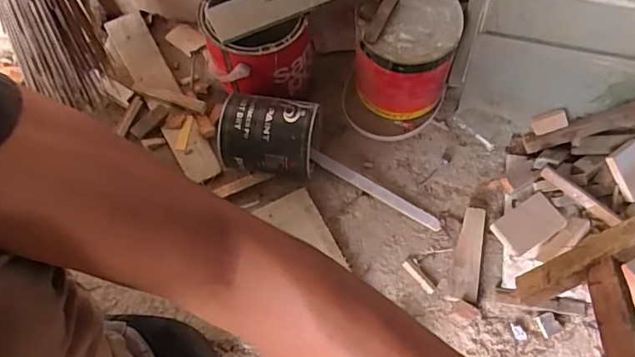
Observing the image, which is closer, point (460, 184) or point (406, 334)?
point (406, 334)

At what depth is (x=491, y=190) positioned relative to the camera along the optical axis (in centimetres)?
73.1

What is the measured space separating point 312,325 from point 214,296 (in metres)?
0.058

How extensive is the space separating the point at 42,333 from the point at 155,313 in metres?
0.474

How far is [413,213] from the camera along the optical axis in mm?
714

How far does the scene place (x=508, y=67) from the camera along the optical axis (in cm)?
72.2

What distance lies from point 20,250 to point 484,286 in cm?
59.2

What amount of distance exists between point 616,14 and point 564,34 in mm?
73

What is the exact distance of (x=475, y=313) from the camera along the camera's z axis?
0.638 metres

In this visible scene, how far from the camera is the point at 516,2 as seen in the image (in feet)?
2.207

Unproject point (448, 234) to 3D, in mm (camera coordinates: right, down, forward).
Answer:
(193, 82, 700)

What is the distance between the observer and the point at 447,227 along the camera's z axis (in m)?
0.705

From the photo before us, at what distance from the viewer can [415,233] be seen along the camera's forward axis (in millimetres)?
704

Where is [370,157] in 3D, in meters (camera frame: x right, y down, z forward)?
(0.083, -0.032, 0.754)

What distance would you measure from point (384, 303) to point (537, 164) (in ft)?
1.648

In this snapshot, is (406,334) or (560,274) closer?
(406,334)

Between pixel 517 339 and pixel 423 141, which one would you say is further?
pixel 423 141

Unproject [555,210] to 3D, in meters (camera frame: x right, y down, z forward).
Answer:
(0.346, 0.047, 0.677)

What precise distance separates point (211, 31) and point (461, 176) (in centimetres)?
41.7

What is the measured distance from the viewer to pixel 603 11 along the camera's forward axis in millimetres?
661

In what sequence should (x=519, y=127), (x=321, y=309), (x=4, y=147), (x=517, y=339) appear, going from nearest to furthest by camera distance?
(x=4, y=147)
(x=321, y=309)
(x=517, y=339)
(x=519, y=127)

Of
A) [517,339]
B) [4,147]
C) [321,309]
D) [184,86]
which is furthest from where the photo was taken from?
[184,86]

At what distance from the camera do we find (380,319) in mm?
286
